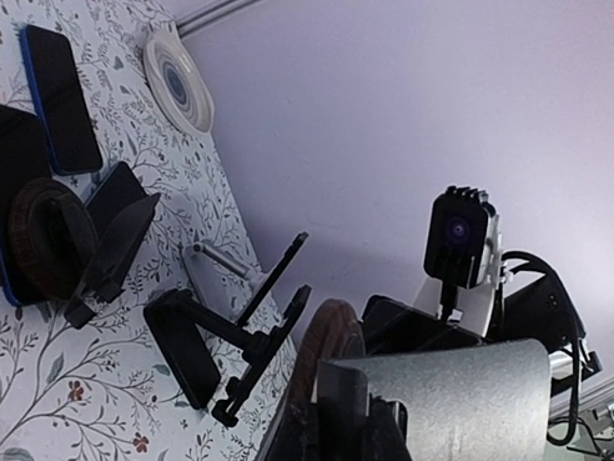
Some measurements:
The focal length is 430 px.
[request] Please compute the straight-line distance between point 87,385 and point 260,175. I need it in centimetres. Answer in a sentence.
[reply] Point 87,385 and point 260,175 sit about 57 cm from each other.
[request] Which is the closer of the two, point 386,387 or point 407,189? Answer in a sentence.
[reply] Between point 386,387 and point 407,189, the one closer to the camera is point 386,387.
[request] What's the distance to point 260,175 from the camera position (centimetres)? Answer in a sentence.
[reply] The camera is separated from point 260,175 by 79 cm.
[request] Tell me the distance from the camera to point 87,385. I need it in centimetres. Answer in a sentence.
[reply] The camera sees point 87,385 at a depth of 27 cm.
